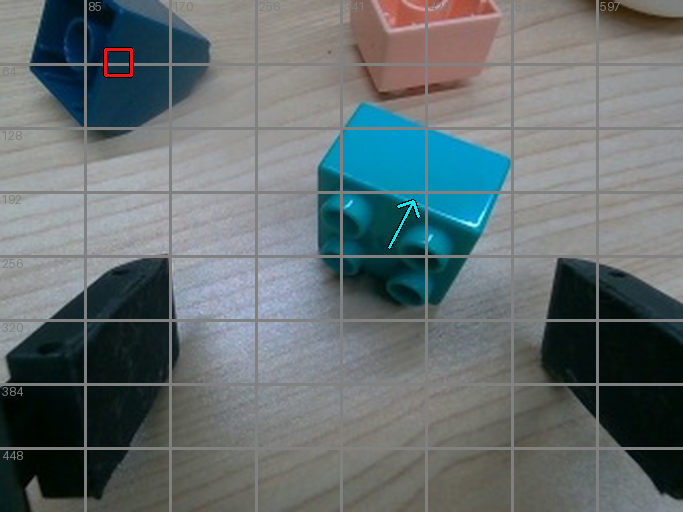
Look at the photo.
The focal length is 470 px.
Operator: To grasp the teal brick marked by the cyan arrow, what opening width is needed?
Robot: 3.1 cm.
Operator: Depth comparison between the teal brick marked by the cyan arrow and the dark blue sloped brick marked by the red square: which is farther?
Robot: The dark blue sloped brick.
